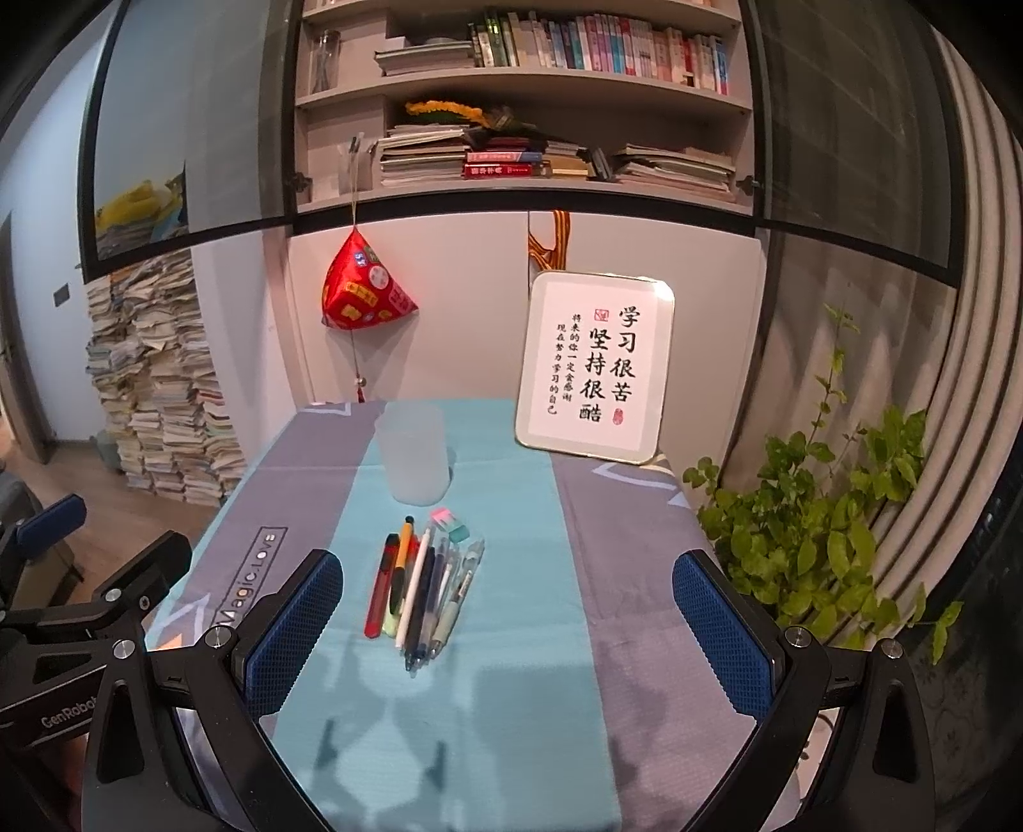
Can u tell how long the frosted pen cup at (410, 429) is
~12.1cm

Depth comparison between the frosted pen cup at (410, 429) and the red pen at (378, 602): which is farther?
the frosted pen cup

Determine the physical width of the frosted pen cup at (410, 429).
~7.1cm

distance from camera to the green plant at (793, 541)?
~51.5cm

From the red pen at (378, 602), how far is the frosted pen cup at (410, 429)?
~18.8cm

